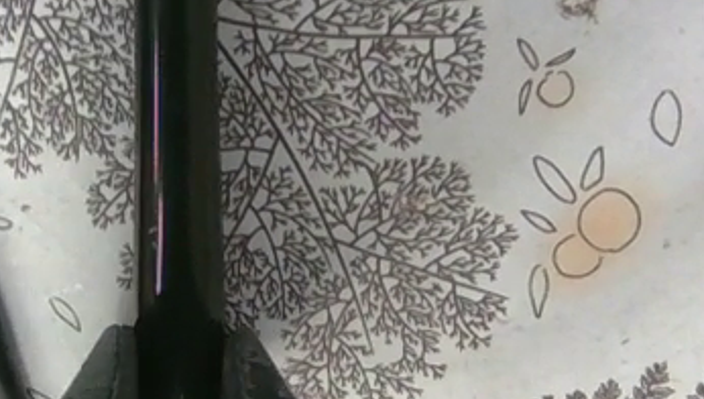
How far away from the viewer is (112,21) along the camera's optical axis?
127 millimetres

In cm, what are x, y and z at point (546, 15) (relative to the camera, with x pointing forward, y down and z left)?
(13.7, -2.7, -2.7)

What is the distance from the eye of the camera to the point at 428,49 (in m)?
0.136

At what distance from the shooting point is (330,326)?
0.151 metres

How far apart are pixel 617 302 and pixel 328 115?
59 millimetres

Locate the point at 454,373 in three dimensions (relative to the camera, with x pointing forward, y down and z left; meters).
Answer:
(0.158, 0.030, -0.017)

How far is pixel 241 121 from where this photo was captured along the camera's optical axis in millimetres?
136

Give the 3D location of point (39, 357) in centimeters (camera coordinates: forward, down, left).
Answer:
(14.6, 2.8, 5.4)

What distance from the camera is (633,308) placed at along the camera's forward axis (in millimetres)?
157

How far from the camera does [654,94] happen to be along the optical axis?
14.3 cm

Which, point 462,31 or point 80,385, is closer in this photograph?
point 80,385

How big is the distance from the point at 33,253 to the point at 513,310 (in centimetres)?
8.1

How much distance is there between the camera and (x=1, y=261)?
0.456 ft

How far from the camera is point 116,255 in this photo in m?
0.141

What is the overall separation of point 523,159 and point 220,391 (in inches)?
2.34

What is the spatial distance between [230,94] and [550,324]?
0.067 m

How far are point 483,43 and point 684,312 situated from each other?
0.060 meters

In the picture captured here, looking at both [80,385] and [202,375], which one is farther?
[202,375]

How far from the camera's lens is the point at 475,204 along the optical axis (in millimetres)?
146

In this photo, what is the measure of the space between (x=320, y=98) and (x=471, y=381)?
0.191 feet
